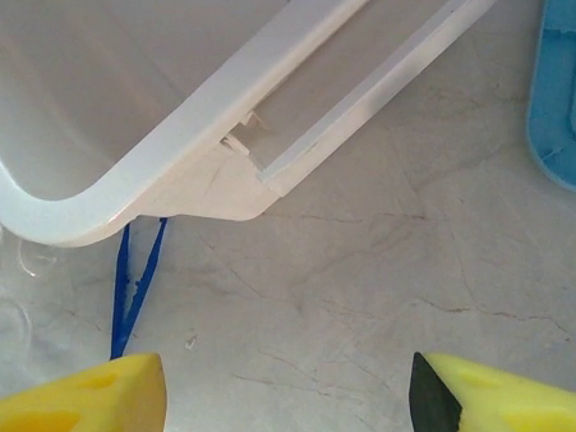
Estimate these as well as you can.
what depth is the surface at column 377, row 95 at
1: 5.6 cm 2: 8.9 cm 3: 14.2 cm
3
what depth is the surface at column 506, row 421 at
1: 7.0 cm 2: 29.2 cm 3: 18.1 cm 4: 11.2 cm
1
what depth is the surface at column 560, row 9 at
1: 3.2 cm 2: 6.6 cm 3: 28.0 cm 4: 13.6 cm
3
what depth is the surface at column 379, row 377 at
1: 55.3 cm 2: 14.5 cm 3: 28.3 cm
3
